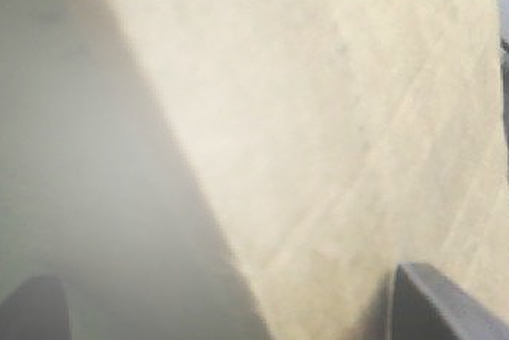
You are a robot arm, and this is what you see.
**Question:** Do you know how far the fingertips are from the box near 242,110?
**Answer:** 47 mm

